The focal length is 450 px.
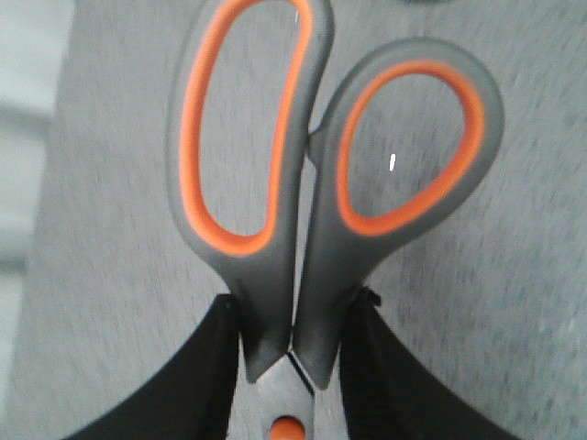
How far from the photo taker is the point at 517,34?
27.4cm

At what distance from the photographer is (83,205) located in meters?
0.425

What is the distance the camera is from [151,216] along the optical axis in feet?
1.261

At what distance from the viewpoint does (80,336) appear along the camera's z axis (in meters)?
0.400

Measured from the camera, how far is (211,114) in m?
0.374

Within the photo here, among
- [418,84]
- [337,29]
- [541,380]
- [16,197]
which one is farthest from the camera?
[16,197]

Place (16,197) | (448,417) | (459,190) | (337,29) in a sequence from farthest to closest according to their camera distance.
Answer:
(16,197), (337,29), (459,190), (448,417)

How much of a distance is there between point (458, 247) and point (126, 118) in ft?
1.015

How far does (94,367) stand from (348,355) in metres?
0.355

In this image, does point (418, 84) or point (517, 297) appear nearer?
point (517, 297)

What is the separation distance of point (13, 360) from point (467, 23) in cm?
48.5

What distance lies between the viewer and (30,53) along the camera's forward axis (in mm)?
434

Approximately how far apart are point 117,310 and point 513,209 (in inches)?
12.34

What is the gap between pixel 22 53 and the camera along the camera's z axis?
42.7cm

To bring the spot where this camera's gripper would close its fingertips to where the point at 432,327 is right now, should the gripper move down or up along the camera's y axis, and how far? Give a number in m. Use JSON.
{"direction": "down", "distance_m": 0.042}

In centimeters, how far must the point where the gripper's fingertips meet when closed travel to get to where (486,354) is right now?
18.2

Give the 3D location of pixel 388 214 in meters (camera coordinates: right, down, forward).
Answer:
(0.022, 0.003, 0.107)

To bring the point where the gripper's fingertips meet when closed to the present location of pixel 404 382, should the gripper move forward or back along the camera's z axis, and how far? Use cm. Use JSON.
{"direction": "back", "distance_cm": 4.0}

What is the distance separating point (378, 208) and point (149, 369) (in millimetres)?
221

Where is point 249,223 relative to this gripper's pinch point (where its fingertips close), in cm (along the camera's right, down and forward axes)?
(-3.3, -1.7, 22.3)

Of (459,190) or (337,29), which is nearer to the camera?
(459,190)

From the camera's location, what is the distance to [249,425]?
315 millimetres

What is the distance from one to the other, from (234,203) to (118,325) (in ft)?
0.482

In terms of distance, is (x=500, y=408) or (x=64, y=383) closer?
(x=500, y=408)

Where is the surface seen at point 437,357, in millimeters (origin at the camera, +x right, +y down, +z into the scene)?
(83, 91, 266)

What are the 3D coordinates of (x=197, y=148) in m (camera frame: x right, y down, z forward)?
(-0.022, -0.012, 0.102)

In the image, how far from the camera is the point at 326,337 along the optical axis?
0.109 metres
